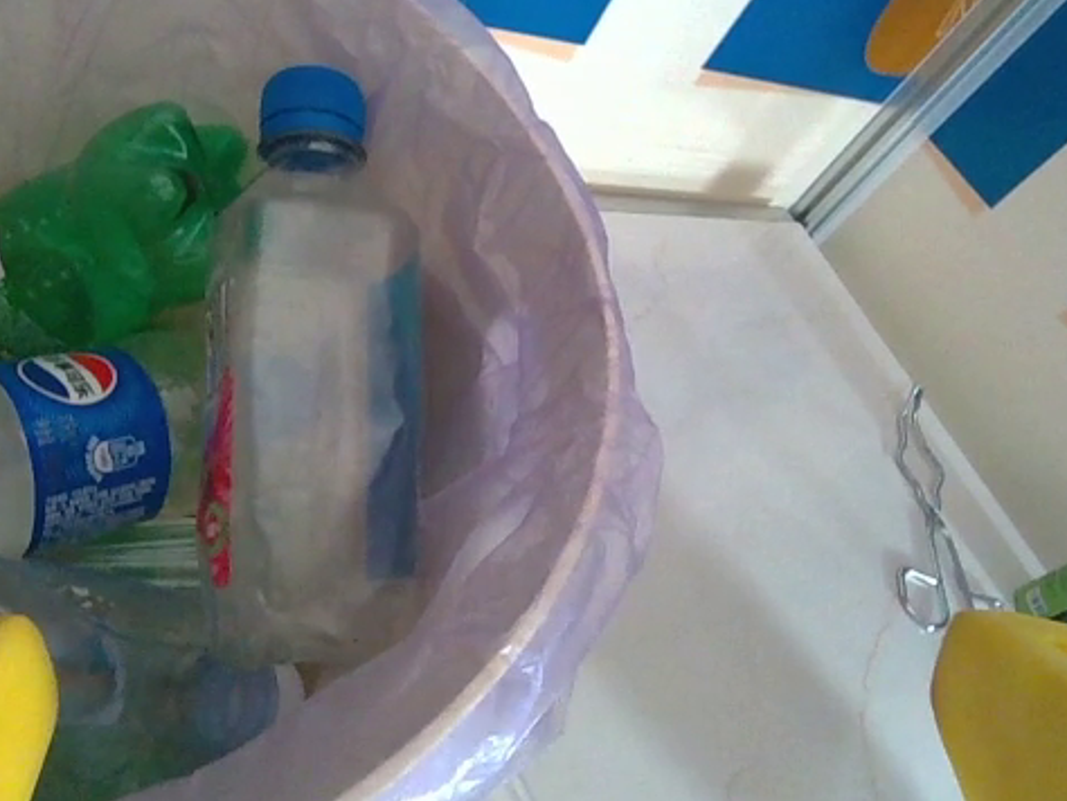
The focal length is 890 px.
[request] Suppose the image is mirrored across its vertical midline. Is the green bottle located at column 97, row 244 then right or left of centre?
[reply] right
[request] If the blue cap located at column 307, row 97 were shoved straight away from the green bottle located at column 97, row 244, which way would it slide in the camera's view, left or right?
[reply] right
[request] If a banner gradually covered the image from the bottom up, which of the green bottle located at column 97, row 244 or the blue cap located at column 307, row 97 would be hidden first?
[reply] the green bottle
